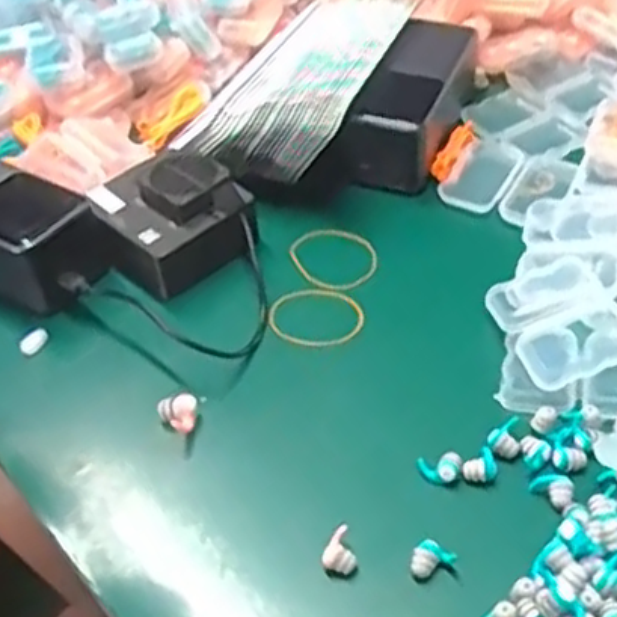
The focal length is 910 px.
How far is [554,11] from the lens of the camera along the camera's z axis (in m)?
0.66

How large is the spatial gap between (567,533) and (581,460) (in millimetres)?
49

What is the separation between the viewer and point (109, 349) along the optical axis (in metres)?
0.48

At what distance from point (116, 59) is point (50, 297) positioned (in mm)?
186

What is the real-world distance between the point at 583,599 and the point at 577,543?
0.091 feet

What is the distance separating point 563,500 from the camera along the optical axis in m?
0.39

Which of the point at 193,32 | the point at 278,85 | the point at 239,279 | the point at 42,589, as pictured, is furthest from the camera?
the point at 42,589

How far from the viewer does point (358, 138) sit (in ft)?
1.82

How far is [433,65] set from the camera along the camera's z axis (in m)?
0.62

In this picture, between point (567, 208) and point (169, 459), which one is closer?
point (169, 459)

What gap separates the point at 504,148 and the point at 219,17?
224 mm

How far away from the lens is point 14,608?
112.6cm

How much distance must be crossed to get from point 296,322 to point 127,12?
0.26 metres

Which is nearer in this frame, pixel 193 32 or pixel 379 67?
pixel 379 67

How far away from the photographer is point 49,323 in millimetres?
500

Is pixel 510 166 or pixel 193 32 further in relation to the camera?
pixel 193 32

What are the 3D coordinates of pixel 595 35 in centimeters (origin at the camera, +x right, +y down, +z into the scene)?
(20.4, -19.4, 65.4)

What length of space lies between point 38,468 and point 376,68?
0.30 m

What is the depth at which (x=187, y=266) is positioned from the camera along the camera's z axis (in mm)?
516

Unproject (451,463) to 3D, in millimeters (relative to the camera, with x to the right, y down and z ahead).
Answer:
(65, 70, 407)

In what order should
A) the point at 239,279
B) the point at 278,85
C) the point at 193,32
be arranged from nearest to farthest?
the point at 239,279, the point at 278,85, the point at 193,32

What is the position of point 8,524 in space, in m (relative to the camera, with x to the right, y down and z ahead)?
(-0.323, 0.232, 0.988)

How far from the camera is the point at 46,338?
495mm
